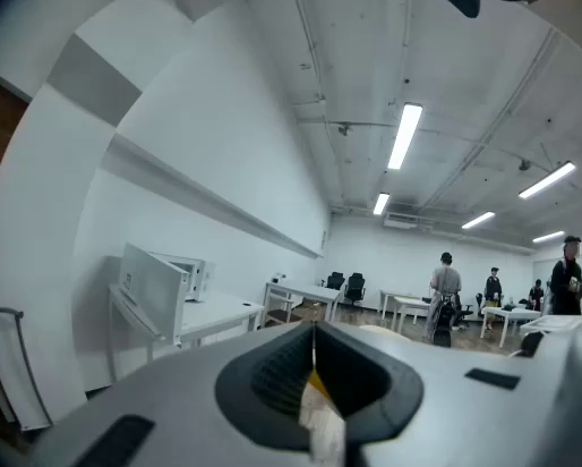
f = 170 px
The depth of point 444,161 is 2.25 metres.
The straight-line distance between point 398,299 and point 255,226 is 2.71 metres.
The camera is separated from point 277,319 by 1.98 metres.
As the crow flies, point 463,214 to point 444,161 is 2.85 metres.
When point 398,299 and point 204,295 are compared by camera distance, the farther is point 398,299.
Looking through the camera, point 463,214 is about 3.61 metres away.
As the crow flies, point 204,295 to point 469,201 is 5.53 metres.
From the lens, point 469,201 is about 2.95 metres away.
